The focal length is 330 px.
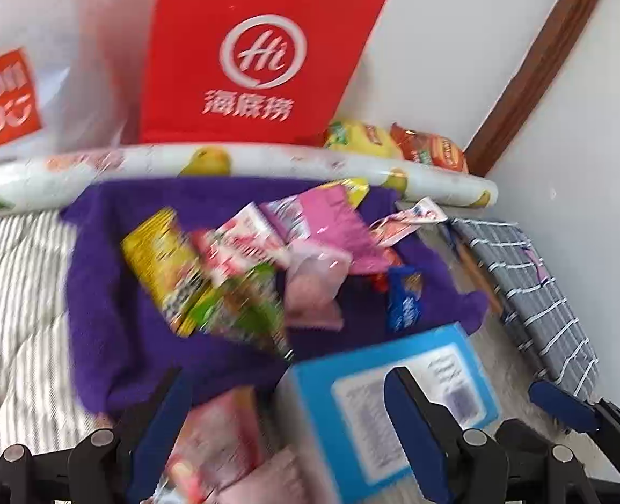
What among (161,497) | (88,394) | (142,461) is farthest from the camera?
(88,394)

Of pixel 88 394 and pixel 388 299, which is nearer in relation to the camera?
pixel 88 394

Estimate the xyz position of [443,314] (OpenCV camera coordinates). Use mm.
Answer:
(133, 59, 303)

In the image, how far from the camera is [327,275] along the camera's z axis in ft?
0.881

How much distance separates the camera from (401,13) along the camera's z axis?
393mm

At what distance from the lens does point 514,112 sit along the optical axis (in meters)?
0.584

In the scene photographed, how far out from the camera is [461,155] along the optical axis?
605mm

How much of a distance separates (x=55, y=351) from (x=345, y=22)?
15.58 inches

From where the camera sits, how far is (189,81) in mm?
283

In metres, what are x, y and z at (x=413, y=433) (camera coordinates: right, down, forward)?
(0.031, 0.052, 0.082)

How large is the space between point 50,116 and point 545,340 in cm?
59.1

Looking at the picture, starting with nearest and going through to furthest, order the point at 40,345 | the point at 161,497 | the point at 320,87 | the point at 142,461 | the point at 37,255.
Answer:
1. the point at 142,461
2. the point at 161,497
3. the point at 40,345
4. the point at 37,255
5. the point at 320,87

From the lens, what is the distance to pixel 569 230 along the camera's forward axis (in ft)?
1.734

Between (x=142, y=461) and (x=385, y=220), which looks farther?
(x=385, y=220)

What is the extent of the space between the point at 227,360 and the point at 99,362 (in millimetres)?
91

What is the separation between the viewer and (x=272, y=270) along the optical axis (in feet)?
0.838

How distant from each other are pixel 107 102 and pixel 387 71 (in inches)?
16.43

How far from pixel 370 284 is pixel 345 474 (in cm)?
19.6

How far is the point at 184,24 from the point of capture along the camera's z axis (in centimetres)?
23.2

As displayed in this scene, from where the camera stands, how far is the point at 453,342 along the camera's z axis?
231 millimetres

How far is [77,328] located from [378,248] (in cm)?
24.5

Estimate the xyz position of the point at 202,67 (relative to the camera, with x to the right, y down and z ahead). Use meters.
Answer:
(-0.101, -0.184, 0.276)

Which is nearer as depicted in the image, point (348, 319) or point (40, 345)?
point (40, 345)
